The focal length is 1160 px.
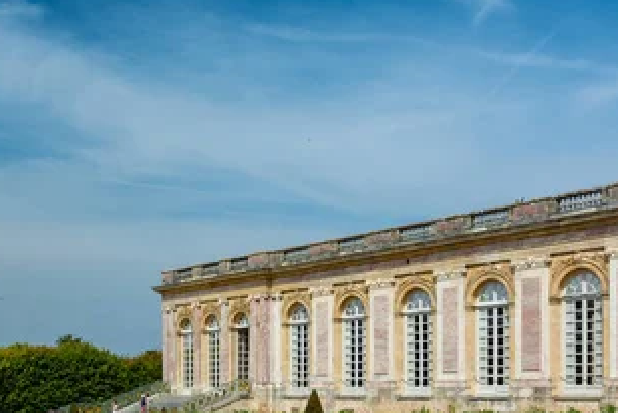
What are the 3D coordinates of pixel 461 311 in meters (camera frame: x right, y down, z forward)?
(3.80, 2.61, 29.60)

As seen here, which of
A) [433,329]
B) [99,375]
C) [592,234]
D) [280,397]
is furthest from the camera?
[99,375]

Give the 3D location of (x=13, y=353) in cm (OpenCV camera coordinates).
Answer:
(-1121, 559, 4343)

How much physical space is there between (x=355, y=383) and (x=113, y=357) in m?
15.7

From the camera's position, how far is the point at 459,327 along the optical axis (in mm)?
29641

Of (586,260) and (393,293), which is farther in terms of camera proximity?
(393,293)

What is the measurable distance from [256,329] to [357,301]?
18.1 ft

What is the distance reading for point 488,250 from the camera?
2887 cm

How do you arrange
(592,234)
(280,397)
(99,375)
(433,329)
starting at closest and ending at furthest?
(592,234) < (433,329) < (280,397) < (99,375)

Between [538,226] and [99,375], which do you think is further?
[99,375]

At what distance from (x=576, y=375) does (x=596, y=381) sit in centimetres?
71

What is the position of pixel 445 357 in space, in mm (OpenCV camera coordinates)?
(3459, 3840, 30162)

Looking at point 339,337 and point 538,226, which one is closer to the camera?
point 538,226

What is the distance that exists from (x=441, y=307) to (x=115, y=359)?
20.3 meters

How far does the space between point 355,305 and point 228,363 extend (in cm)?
830

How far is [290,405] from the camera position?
122 feet

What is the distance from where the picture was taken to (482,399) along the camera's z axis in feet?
94.9

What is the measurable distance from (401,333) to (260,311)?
7769 mm

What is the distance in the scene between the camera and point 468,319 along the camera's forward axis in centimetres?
2948

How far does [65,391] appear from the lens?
44216 millimetres

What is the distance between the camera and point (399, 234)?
32430 mm

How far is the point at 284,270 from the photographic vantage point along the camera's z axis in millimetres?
37457

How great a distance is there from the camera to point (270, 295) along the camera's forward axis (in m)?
38.2
